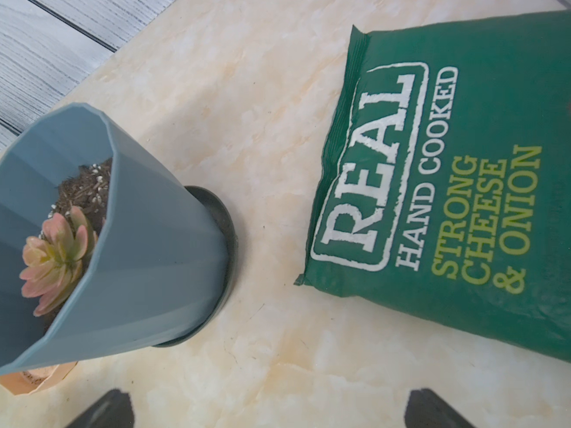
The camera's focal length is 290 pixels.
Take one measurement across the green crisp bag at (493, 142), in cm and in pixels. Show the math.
True span: about 17.5 cm
Edge pixels: (493, 18), (493, 337)
Apparent span = 337 - 18 = 319 px
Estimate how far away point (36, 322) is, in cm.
17.9
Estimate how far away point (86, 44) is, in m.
0.42
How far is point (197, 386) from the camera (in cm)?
21.9
